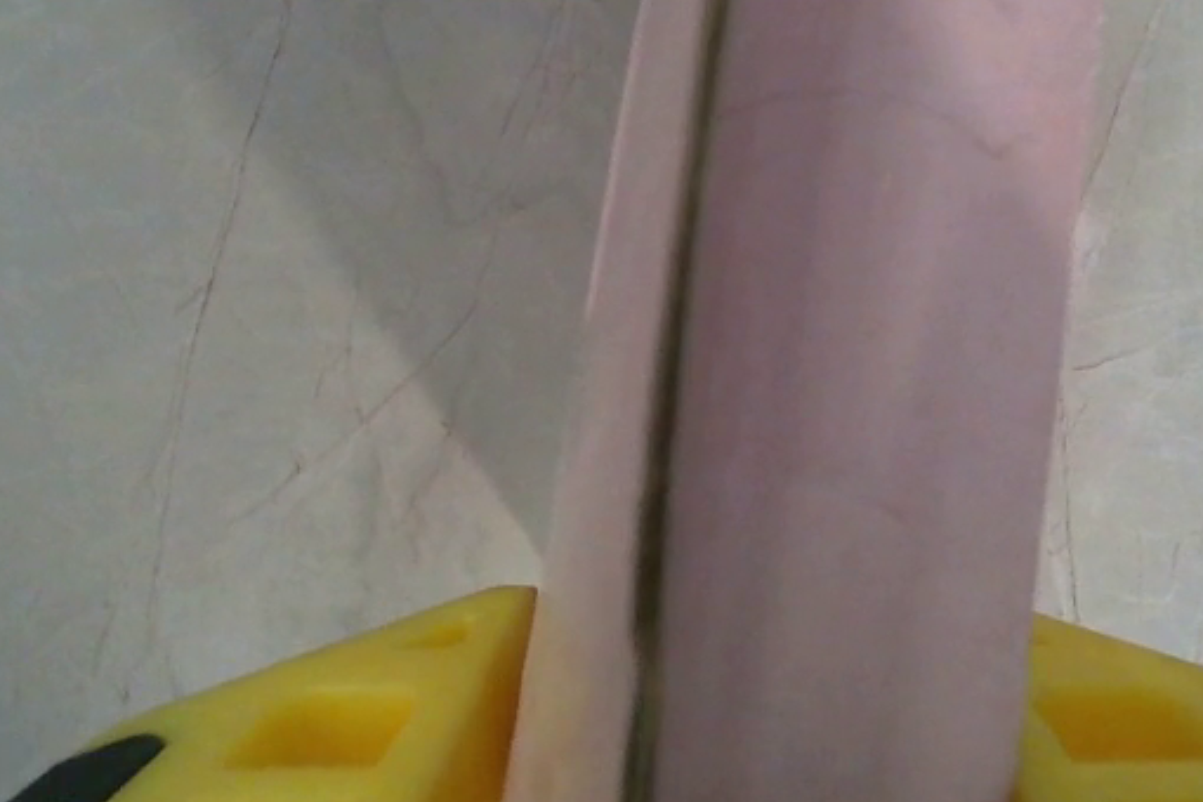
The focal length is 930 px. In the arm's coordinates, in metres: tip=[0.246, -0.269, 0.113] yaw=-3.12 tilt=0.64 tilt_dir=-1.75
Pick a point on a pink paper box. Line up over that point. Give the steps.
Pink paper box: at (869, 312)
Where the gripper would land: (720, 639)
Offset right in the picture ~ 0.005 m
Offset up in the picture ~ 0.027 m
Picture right, in the arm's axes = (cos(yaw), sin(yaw)) = (cos(-3.12), sin(-3.12)) = (-1.000, -0.022)
Picture up, in the arm's axes = (-sin(yaw), cos(yaw)) = (0.022, -1.000)
Move = offset right * picture right + offset up * picture up = 0.005 * (-1.000, -0.022) + 0.027 * (0.022, -1.000) = (-0.004, -0.027) m
Target = tip + move = (0.246, -0.269) + (-0.004, -0.027) = (0.242, -0.296) m
Distance to move = sqrt((-0.004)**2 + (-0.027)**2) = 0.027 m
Lined up before moving (within 0.02 m)? 0.027 >= 0.02, so no
